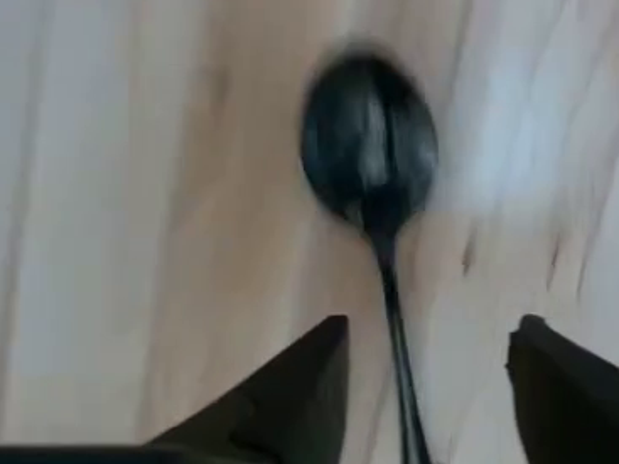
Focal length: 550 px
TCP lateral offset to the black spoon at (368, 149): left: 13 millimetres
depth reading for the black spoon at (368, 149): 149 millimetres
